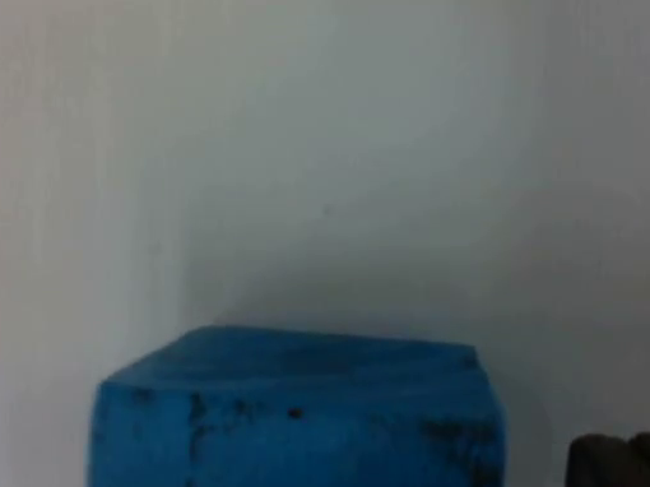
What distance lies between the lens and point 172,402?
0.301 ft

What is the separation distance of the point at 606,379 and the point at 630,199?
0.03 meters

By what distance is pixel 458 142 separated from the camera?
0.14 metres

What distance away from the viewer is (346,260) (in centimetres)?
14.0

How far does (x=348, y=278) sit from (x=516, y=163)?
36 millimetres

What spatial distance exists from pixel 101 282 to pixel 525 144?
8.1cm

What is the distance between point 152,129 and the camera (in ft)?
0.48

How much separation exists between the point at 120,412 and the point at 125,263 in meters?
0.06

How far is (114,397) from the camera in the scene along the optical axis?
0.09m

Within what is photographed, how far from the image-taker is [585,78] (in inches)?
5.31

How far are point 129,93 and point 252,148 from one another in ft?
0.08

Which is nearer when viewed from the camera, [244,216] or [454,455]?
[454,455]

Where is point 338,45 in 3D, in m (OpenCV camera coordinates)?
(0.002, -0.035, 0.141)

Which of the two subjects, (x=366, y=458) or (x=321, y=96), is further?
(x=321, y=96)

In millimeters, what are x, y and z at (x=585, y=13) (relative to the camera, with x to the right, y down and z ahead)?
(44, -39, 135)

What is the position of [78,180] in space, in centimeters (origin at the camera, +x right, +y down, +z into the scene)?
(-4.6, -1.2, 14.8)

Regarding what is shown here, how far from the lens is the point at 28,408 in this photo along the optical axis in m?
0.15

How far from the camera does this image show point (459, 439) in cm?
8.8

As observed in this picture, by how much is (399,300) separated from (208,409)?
0.182 feet

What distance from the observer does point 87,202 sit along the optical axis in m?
0.15
